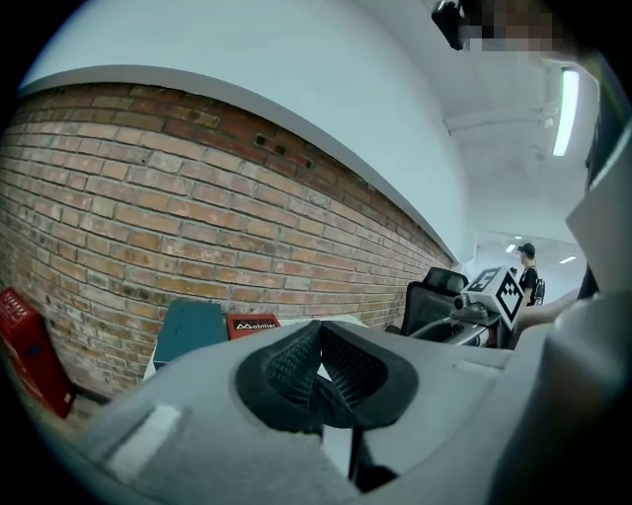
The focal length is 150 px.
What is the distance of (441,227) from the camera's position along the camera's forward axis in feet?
3.502

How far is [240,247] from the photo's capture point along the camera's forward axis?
0.450m

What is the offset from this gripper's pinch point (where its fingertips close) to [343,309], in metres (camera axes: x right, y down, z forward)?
(0.129, 0.258, 0.640)

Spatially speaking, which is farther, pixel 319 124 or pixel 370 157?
pixel 370 157

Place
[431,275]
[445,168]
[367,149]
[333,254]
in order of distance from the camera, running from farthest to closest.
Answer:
[445,168]
[431,275]
[333,254]
[367,149]

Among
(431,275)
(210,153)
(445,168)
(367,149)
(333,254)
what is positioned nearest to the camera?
(210,153)

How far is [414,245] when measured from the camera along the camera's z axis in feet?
3.541

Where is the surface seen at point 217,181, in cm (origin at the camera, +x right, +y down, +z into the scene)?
(-30.2, -20.9, 38.2)

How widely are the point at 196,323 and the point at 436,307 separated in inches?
49.64

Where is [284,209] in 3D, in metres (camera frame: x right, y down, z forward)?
(-0.114, -0.145, 0.510)

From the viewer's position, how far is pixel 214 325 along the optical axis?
1.008 feet

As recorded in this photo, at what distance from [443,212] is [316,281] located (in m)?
1.295

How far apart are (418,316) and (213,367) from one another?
119.3 centimetres

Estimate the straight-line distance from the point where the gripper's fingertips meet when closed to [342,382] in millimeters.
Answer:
47

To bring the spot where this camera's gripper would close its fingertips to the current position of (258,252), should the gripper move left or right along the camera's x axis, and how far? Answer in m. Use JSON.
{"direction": "left", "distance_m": 0.207}

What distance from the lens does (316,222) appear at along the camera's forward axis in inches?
23.05

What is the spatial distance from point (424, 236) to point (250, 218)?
137.5 centimetres

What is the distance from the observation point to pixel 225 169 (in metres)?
0.386

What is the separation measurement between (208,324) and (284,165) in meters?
0.543

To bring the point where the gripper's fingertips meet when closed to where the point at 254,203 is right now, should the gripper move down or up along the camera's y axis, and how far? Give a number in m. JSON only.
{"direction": "up", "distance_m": 0.206}

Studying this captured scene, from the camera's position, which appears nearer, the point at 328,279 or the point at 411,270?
the point at 328,279

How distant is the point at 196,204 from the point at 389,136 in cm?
81.2

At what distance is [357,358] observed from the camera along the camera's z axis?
0.064 meters

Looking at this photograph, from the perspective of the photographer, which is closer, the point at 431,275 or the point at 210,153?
the point at 210,153

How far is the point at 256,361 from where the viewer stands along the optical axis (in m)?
0.053

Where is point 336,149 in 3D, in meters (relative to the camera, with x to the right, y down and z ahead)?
(0.068, -0.359, 0.467)

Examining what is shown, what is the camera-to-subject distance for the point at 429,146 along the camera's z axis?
79.5cm
